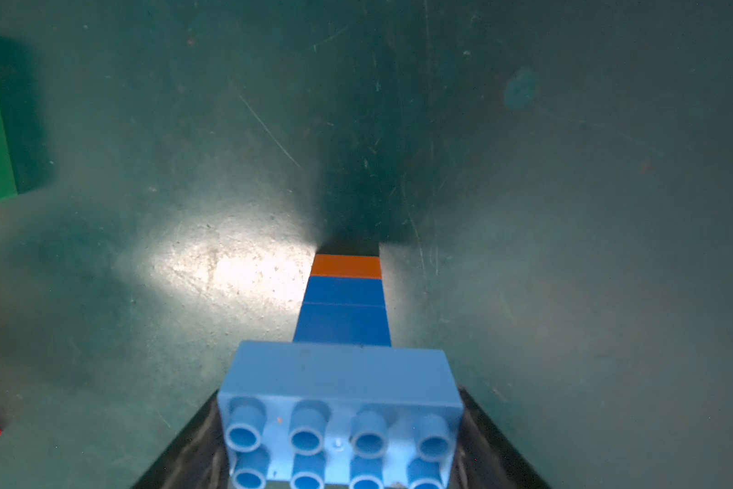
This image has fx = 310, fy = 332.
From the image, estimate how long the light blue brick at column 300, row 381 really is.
2.3 inches.
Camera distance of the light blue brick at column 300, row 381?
3.1 inches.
